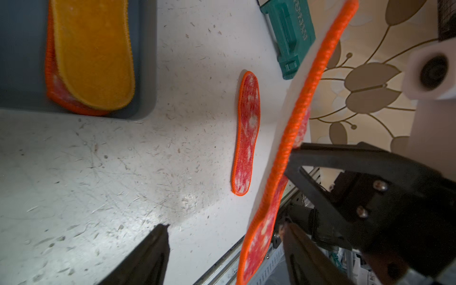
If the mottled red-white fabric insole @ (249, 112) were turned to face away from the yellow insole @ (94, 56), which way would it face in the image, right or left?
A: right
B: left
A
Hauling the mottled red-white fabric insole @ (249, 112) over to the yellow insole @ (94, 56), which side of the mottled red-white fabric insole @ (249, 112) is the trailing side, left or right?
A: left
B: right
B
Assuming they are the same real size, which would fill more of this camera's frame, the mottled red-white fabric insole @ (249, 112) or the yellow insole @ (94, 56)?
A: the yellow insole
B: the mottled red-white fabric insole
A
